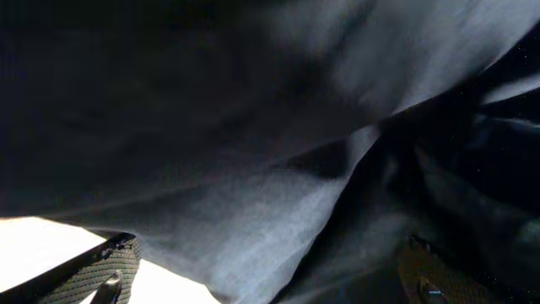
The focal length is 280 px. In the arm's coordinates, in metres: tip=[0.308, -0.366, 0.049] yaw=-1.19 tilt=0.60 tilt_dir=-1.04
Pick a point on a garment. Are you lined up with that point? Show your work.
Garment: pixel (196, 110)
Going straight down, the gripper lands at: (244, 222)
Error right in the picture ≈ -0.012 m
Error up in the picture ≈ 0.045 m
Picture right, in the arm's axes = (cos(yaw), sin(yaw)) = (cos(-1.19), sin(-1.19)) = (0.372, -0.928)
Picture up, in the arm's axes = (-sin(yaw), cos(yaw)) = (0.928, 0.372)
Move = error right × picture right + error up × picture up = -0.012 × (0.372, -0.928) + 0.045 × (0.928, 0.372) = (0.037, 0.028) m
Goal = tip + move = (0.308, -0.366) + (0.037, 0.028) = (0.345, -0.338) m
Distance to move = √(0.037² + 0.028²) = 0.046 m
Lined up (within 0.02 m)? 0.046 ≥ 0.02, so no
